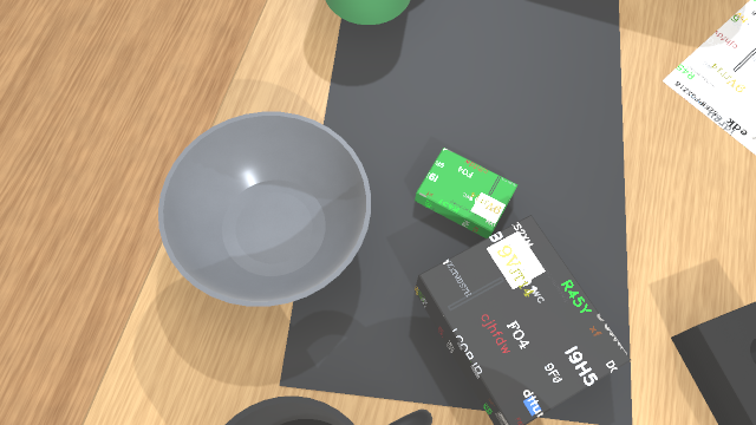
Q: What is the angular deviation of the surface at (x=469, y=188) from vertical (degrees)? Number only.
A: 90
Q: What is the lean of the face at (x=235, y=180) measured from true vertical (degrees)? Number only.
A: 48
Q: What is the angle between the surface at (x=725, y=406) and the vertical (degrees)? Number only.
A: 0
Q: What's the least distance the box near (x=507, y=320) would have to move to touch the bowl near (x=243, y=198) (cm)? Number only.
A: 3.8
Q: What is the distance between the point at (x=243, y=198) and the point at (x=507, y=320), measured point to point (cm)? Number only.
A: 18.8
